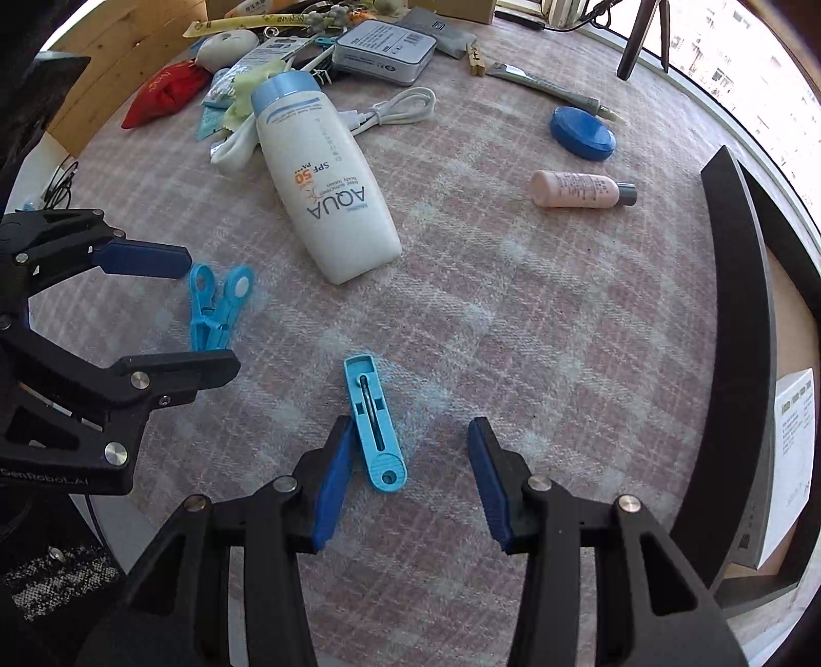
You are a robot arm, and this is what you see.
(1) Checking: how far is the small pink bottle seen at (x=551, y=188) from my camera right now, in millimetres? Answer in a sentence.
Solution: The z-distance from the camera to the small pink bottle seen at (x=551, y=188) is 133 mm.
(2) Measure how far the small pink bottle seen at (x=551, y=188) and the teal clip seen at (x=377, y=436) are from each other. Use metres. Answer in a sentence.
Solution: A string stretched from the small pink bottle seen at (x=551, y=188) to the teal clip seen at (x=377, y=436) would measure 0.140 m.
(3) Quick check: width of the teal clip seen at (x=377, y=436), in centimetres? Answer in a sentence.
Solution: Measured across, the teal clip seen at (x=377, y=436) comes to 1.3 cm.
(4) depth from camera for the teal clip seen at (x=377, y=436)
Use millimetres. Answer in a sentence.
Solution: Measured from the camera, the teal clip seen at (x=377, y=436) is 115 mm away.
